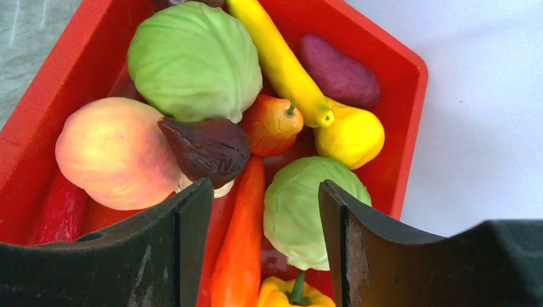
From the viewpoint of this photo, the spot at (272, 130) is 0.230 metres away.
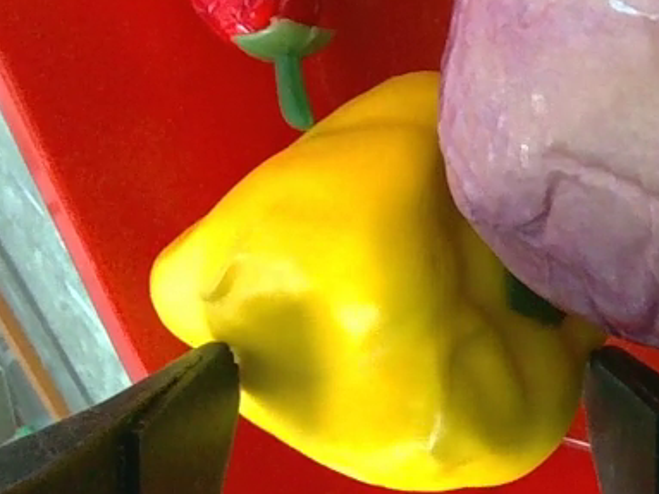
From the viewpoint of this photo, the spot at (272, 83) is 0.186 metres away.
